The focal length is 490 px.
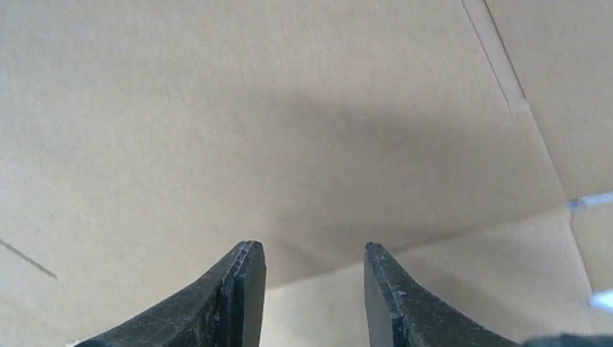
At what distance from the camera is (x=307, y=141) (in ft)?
0.49

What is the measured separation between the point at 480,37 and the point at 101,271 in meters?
0.17

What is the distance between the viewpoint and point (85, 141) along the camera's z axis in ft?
0.56

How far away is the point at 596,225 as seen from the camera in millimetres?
130

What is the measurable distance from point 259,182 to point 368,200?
0.119 feet

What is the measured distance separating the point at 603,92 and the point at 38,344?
0.27 meters

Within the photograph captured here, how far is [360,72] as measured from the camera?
0.431 feet

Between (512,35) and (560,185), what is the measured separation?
4.4cm

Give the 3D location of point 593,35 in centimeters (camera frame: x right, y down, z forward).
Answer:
(6.5, -3.1, 11.0)

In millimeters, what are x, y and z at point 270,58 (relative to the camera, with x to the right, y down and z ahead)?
(-10, -32, 137)

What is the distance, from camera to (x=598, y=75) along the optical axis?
4.46 inches

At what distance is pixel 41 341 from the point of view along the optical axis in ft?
0.83

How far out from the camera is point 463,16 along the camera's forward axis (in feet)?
0.38

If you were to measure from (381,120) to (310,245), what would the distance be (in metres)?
0.06

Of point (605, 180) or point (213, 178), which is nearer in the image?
point (605, 180)

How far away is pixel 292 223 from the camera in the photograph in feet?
0.55

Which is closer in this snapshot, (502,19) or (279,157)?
(502,19)

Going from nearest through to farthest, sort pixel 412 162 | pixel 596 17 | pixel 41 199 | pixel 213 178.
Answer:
pixel 596 17
pixel 412 162
pixel 213 178
pixel 41 199

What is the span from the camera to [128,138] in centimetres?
16.7

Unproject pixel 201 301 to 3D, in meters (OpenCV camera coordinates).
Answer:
(-0.020, 0.025, 0.096)

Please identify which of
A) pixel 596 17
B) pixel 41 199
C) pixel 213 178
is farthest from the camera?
pixel 41 199

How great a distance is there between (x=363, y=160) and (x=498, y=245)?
48 millimetres

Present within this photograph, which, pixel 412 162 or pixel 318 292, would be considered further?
pixel 318 292
